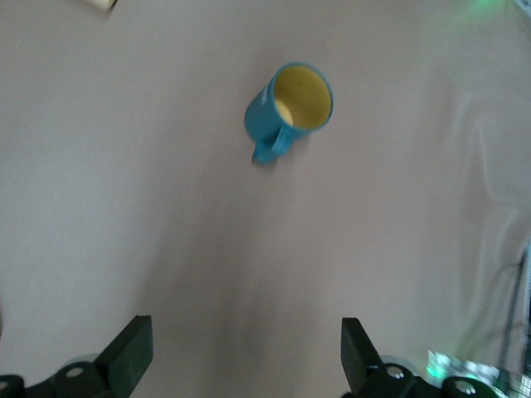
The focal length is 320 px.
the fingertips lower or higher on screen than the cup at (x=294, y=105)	lower
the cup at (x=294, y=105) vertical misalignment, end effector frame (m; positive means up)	0.169
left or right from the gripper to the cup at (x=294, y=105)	right
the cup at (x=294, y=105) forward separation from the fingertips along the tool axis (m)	0.286
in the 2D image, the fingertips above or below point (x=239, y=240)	below
